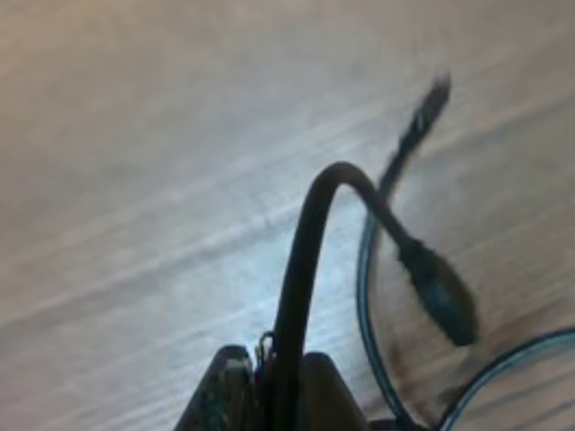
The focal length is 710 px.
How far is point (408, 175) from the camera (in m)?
0.307
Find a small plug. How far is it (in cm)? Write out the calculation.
Position in the image: (445, 297)
Edge pixels: (406, 245), (476, 340)
Size in the image = √((476 - 406)² + (340 - 245)²) = 118 px
Real size ≈ 4.8 cm
Distance = focal length × real size / size in the image = 710 × 4.8 / 118 = 28.9 cm
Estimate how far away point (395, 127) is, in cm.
31.1
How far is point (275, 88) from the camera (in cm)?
32.1
